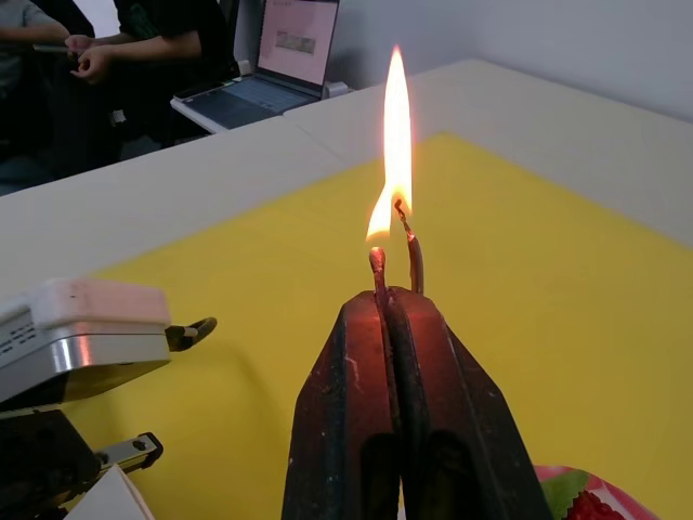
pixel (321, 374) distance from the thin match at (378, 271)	3.6 centimetres
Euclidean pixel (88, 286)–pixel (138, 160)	43.6 centimetres
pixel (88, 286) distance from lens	13.5 centimetres
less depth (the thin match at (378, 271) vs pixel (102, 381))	the thin match at (378, 271)
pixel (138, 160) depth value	51.4 centimetres
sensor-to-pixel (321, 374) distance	7.0 centimetres
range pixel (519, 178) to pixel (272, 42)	95.4 centimetres
